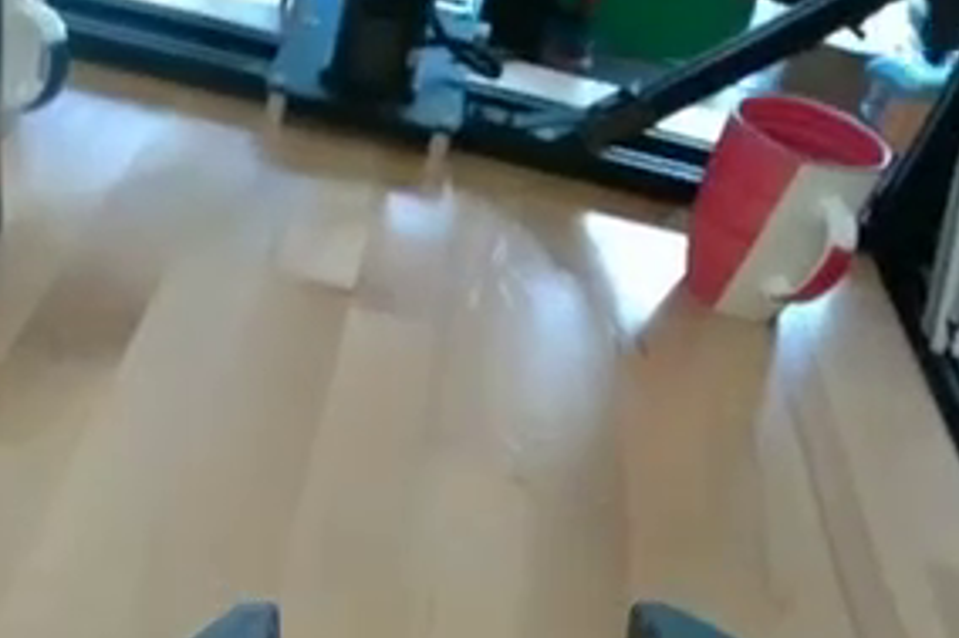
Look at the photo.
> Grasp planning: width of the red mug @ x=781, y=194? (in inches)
3.7in
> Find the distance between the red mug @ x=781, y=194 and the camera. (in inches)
22.2in
